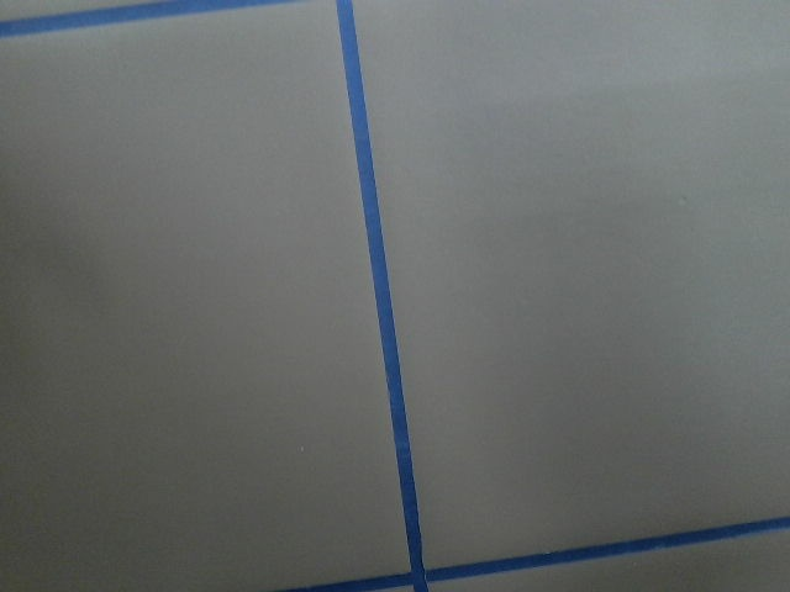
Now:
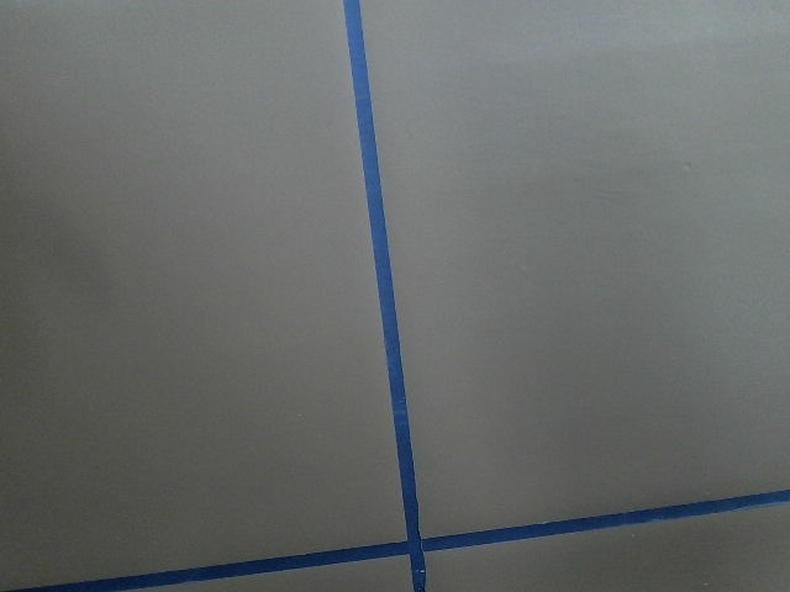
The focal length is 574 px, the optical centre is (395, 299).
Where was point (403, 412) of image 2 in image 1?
[405, 445]
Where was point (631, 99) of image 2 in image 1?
[625, 135]
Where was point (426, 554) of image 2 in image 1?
[430, 585]
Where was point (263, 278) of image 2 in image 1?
[266, 315]
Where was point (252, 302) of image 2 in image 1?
[255, 339]
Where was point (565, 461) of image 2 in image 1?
[566, 492]
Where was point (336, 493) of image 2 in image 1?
[340, 526]
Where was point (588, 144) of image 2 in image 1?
[584, 181]
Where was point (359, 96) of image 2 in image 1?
[359, 137]
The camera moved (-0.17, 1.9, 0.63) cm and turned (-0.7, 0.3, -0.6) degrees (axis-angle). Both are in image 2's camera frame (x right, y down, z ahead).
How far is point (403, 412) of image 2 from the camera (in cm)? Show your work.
Match in image 1: (405, 445)
Lens distortion: small
Corrected for the turn = (405, 445) rotated by (0.7, -0.3, 0.6) degrees = (400, 438)
Shift in y = 438 - 412 = 26 px
Pixels from centre = 438 - 299 = 139 px
Depth = (focal length * move down - pixels from centre * move ahead) / shift = (574 * 1.9 - 139 * 0.63) / 26 = (1090.6 - 87.57) / 26 = 1003.03 / 26 = 38.6 cm
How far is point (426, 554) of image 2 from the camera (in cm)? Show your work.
Match in image 1: (430, 585)
Lens distortion: small
Corrected for the turn = (430, 585) rotated by (0.7, -0.3, 0.6) degrees = (424, 577)
Shift in y = 577 - 554 = 23 px
Pixels from centre = 577 - 299 = 278 px
Depth = (focal length * move down - pixels from centre * move ahead) / shift = (574 * 1.9 - 278 * 0.63) / 23 = (1090.6 - 175.14) / 23 = 915.46 / 23 = 39.8 cm
